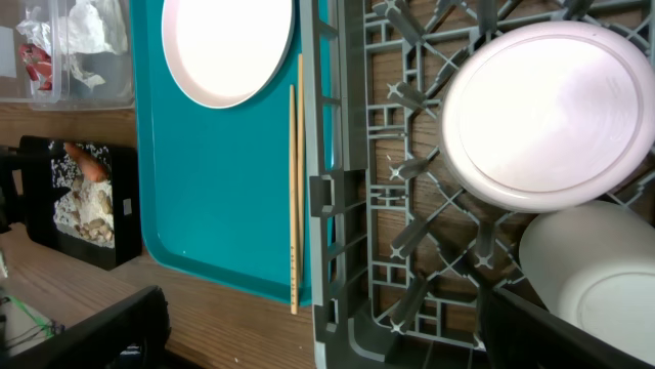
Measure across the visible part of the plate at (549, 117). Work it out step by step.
Real size ≈ 9.6 cm
Edges: (548, 23), (548, 210)
Apparent size = 210 - 23 = 187 px
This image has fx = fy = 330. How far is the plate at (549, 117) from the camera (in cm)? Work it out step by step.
Distance from the camera = focal length · real size / apparent size = 330 · 9.6 / 187 = 16.9 cm
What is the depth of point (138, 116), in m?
0.447
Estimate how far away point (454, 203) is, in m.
0.258
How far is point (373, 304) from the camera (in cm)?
31.0
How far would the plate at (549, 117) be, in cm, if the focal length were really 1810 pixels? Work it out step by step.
Distance from the camera = focal length · real size / apparent size = 1810 · 9.6 / 187 = 92.9 cm
